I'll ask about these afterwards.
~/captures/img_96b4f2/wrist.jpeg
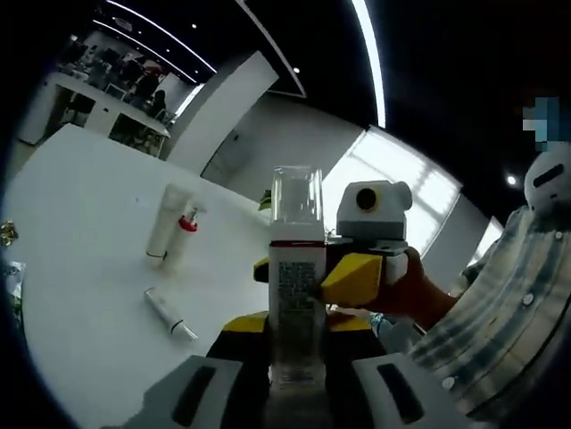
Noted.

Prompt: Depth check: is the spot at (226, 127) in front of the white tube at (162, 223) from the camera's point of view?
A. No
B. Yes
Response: A

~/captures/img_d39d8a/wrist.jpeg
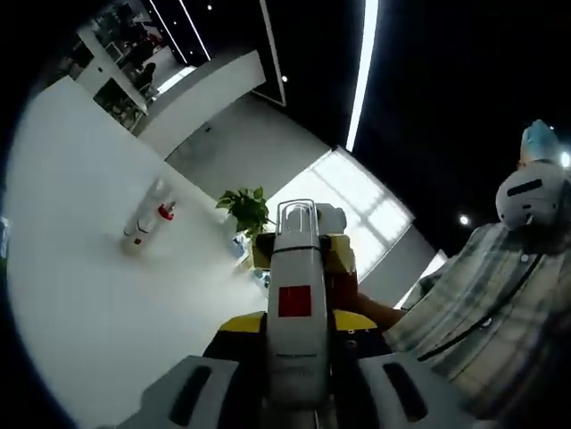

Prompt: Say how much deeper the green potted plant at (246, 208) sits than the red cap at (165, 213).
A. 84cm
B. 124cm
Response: A

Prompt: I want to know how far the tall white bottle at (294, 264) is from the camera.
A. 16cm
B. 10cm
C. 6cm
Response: B

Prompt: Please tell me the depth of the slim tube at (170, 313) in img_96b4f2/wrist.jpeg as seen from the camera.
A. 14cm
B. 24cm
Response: B

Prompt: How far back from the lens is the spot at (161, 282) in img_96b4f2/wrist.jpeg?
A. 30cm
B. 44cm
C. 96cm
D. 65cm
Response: A

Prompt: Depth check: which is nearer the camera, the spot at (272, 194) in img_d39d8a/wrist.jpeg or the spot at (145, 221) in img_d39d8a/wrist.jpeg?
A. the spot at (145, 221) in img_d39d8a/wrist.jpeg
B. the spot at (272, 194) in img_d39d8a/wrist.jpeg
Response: A

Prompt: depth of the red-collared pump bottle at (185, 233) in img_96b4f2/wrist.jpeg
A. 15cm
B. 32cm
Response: B

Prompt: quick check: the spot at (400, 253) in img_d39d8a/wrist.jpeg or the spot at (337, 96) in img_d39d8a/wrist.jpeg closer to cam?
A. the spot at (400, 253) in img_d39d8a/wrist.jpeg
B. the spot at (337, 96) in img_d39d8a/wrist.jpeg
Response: B

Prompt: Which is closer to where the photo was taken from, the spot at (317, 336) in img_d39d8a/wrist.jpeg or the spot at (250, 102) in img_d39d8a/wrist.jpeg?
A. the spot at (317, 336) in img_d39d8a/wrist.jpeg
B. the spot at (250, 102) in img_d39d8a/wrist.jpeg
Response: A

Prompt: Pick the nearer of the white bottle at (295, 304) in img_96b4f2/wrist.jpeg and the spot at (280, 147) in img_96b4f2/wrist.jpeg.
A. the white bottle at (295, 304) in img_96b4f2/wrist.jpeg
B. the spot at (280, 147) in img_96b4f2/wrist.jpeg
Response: A

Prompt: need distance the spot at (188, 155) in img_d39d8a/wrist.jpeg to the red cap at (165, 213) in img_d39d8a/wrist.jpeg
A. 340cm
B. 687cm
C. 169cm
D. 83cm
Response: A

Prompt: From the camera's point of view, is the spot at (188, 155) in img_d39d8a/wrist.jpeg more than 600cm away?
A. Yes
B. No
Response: B

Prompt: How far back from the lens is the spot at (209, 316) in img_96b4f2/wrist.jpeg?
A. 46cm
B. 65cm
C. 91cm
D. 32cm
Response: D

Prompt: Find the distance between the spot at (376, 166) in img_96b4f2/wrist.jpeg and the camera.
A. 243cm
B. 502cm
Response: A

